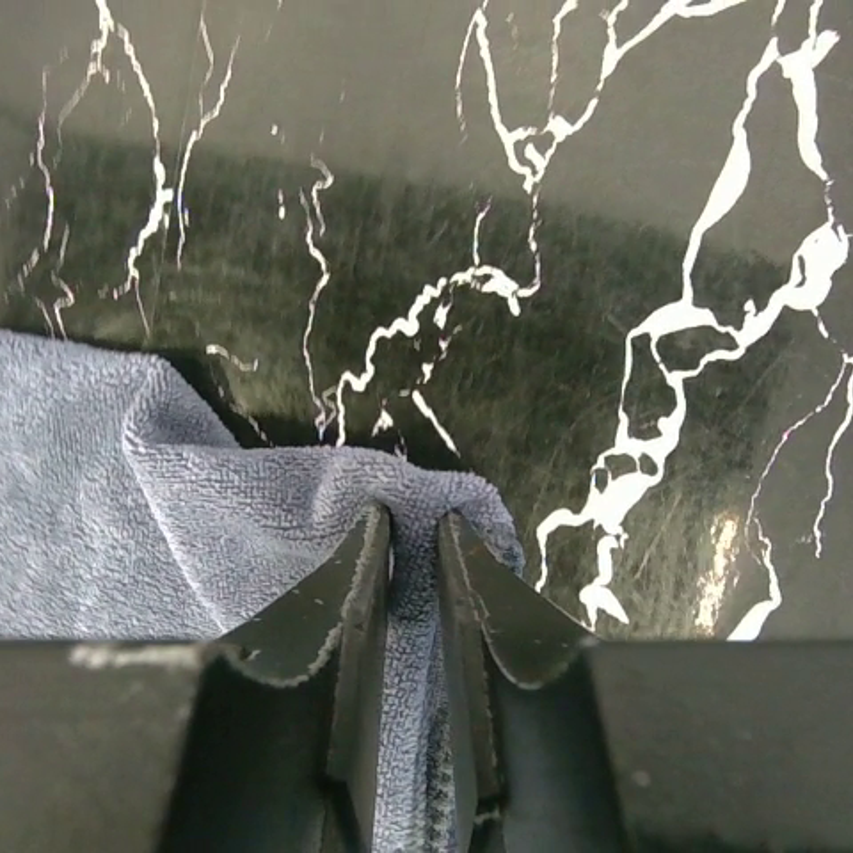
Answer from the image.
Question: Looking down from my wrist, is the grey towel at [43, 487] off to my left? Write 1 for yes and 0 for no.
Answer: 1

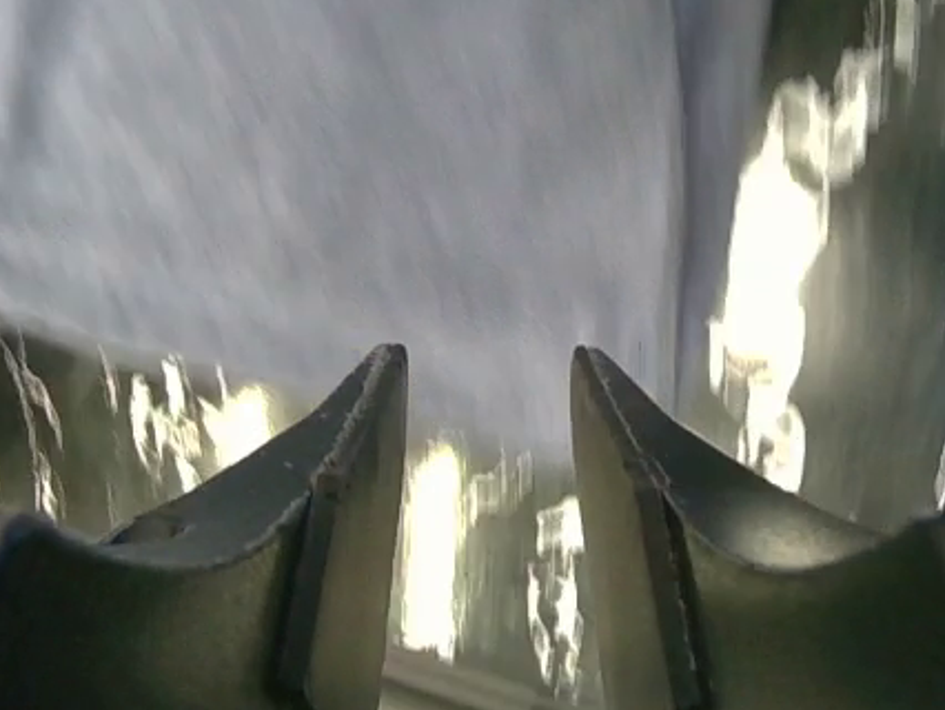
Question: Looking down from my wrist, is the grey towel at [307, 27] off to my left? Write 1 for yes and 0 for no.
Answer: 1

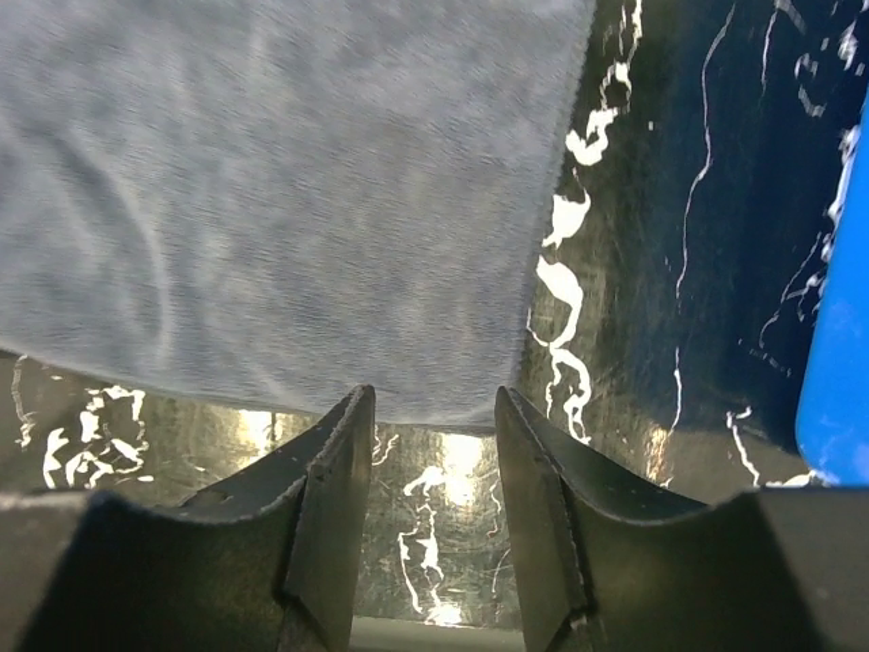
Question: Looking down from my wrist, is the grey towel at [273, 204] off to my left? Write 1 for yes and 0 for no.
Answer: 1

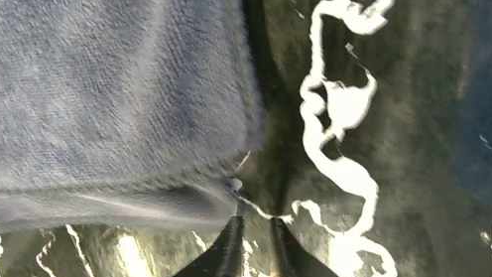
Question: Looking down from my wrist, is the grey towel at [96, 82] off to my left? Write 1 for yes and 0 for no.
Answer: 1

